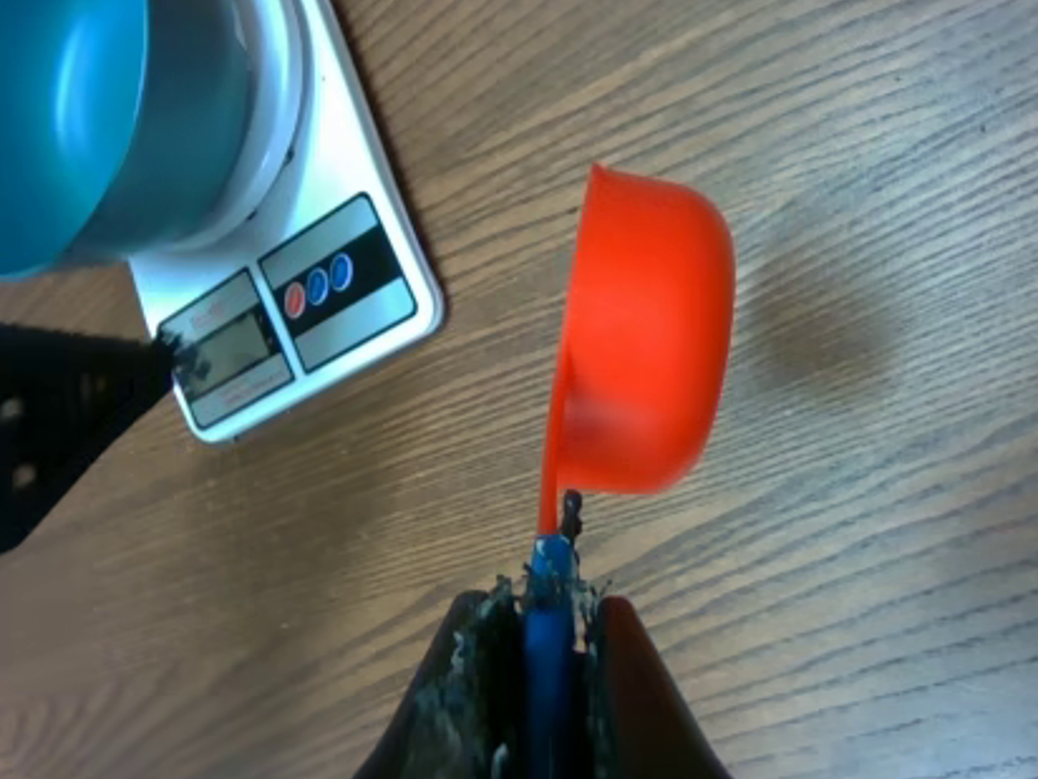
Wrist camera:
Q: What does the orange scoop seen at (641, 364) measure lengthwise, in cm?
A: 5.6
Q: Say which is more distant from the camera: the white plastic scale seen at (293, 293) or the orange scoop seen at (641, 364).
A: white plastic scale
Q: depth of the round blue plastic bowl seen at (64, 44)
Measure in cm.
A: 38.1
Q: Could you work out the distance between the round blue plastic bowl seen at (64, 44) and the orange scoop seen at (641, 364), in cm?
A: 37.8
